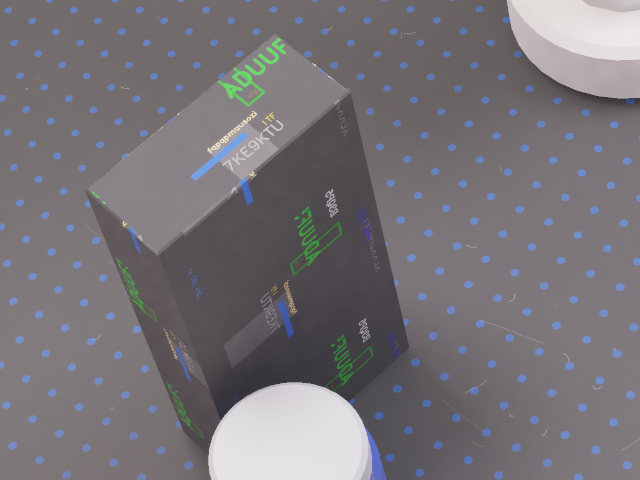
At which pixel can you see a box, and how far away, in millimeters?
(254, 241), 840 millimeters

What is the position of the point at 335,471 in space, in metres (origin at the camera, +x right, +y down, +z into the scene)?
(0.005, 0.081, 0.840)

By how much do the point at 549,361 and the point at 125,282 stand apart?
19.0 cm

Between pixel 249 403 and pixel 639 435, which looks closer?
pixel 249 403

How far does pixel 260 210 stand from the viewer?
83.1cm

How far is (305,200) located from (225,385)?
3.25 inches

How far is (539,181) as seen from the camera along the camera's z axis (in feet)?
3.31

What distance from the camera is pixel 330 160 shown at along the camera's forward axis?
0.84 metres

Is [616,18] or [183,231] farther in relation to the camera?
[616,18]

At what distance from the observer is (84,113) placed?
106.2 cm

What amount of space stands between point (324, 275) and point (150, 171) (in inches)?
3.85

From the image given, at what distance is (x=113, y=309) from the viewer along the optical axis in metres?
1.00

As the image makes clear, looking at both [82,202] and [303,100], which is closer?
[303,100]

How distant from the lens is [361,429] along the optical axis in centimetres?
84.8

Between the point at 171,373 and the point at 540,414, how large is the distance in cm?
14.9

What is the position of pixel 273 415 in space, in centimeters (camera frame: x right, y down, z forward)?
(-1.7, 6.2, 85.6)

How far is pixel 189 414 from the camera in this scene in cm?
93.5

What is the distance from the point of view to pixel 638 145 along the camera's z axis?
1.01m
